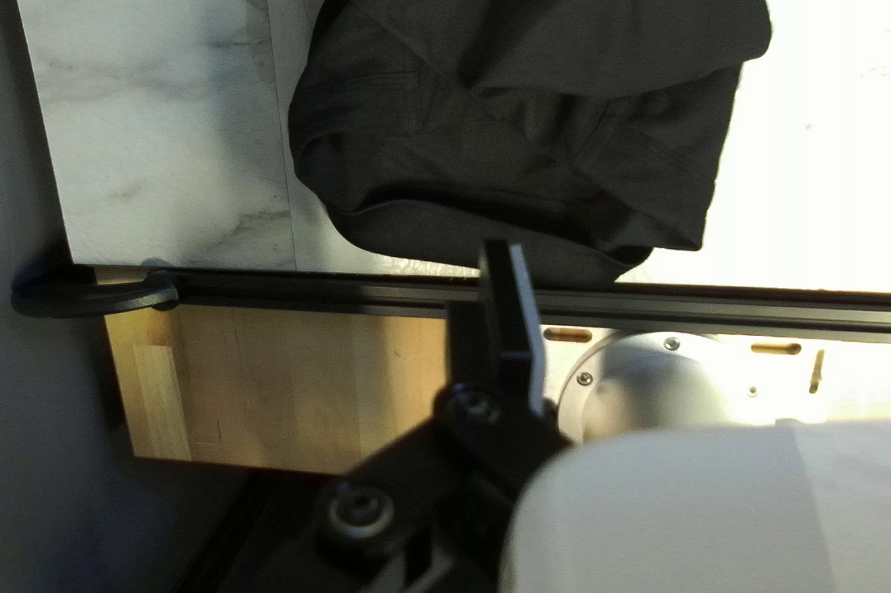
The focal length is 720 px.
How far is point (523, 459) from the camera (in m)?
0.09
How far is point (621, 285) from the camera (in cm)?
42.0
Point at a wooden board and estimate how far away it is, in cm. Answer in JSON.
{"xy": [260, 387], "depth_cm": 50.6}
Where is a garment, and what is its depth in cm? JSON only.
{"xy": [542, 26], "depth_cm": 33.2}
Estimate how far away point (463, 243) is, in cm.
39.2
